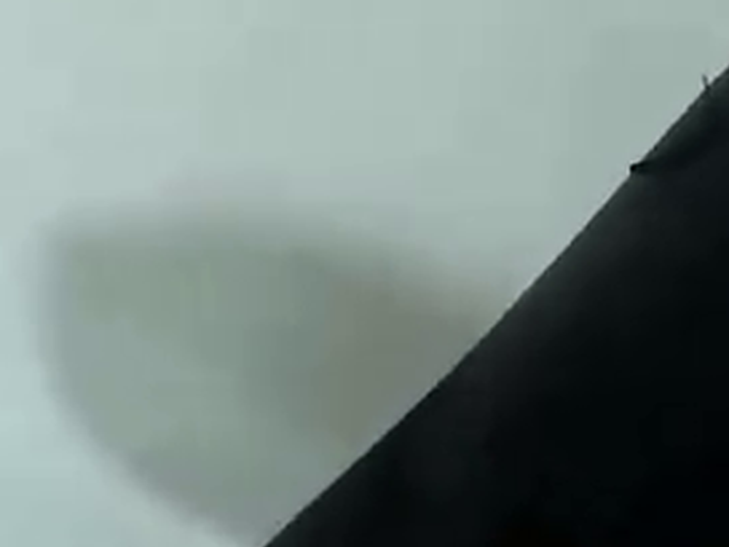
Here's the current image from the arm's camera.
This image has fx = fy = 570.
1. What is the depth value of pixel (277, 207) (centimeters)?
27.7
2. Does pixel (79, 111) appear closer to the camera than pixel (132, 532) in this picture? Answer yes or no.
Yes
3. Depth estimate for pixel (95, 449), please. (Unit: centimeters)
38.5
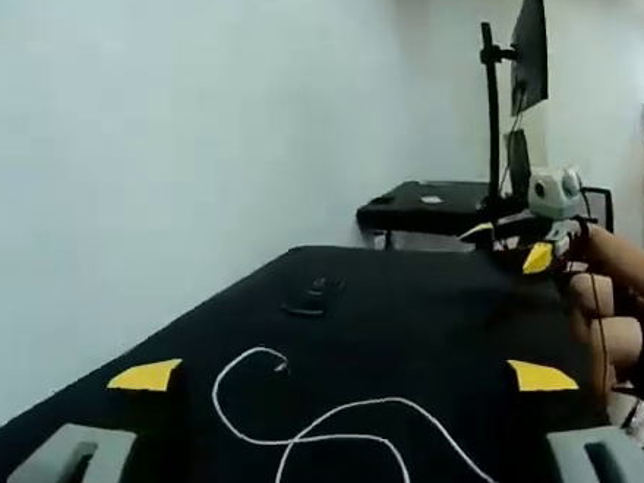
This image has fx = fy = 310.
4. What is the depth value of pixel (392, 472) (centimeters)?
22.5
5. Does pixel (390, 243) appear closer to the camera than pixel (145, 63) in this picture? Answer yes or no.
No
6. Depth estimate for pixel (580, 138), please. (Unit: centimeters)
163.9
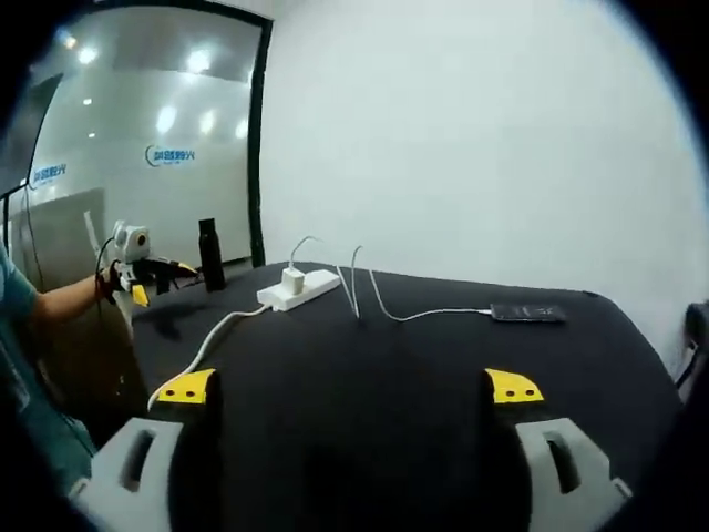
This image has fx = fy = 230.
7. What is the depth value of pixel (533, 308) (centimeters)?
36.1
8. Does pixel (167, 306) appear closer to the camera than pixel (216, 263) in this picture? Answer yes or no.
Yes
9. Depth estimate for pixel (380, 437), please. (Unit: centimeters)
16.7
